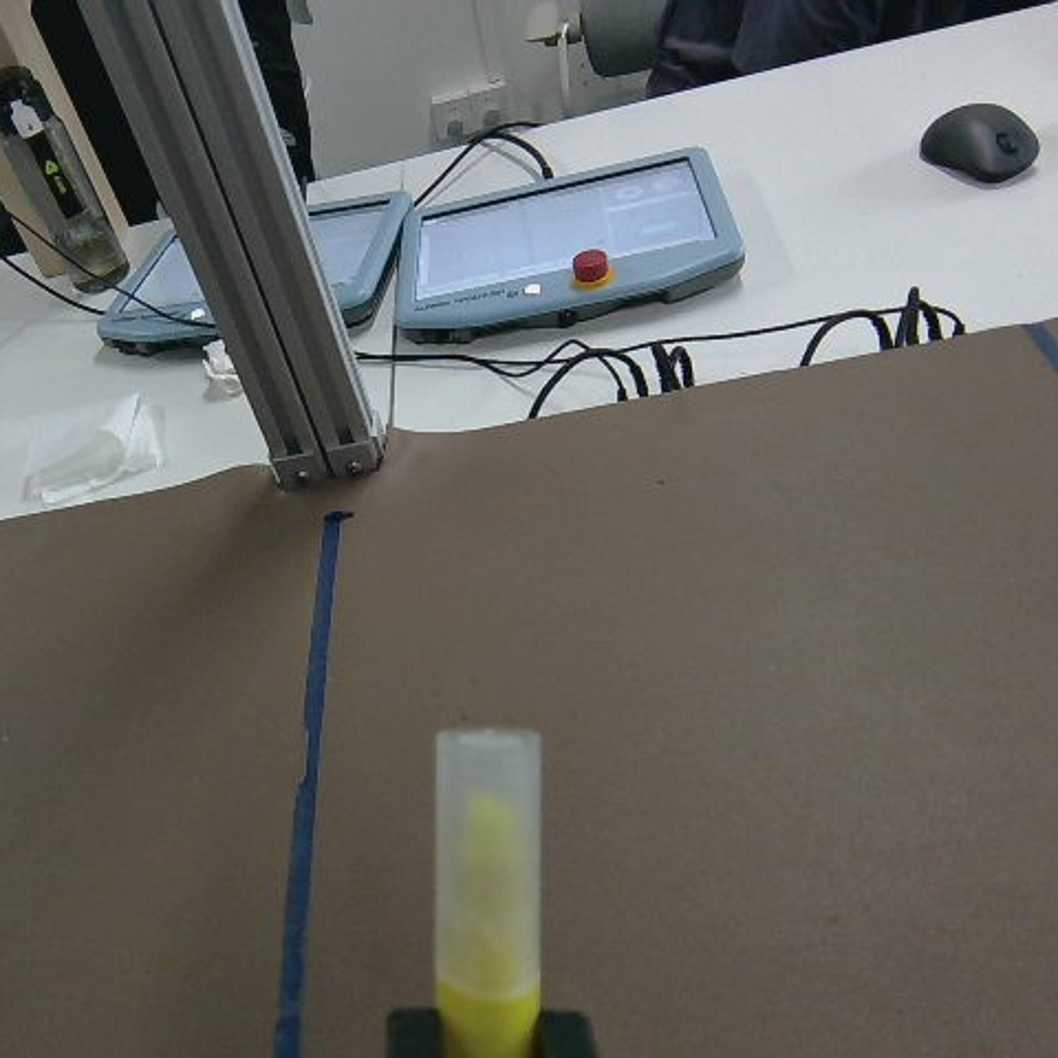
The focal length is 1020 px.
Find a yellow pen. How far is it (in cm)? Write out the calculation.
Position in the image: (488, 770)
Edges: (437, 893), (538, 893)
Apparent size = 538 - 437 = 101 px
Actual size ≈ 1.4 cm
Depth = focal length * actual size / apparent size = 1020 * 1.4 / 101 = 14.1 cm
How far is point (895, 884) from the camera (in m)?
0.367
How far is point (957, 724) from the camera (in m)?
0.407
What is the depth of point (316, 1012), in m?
0.386
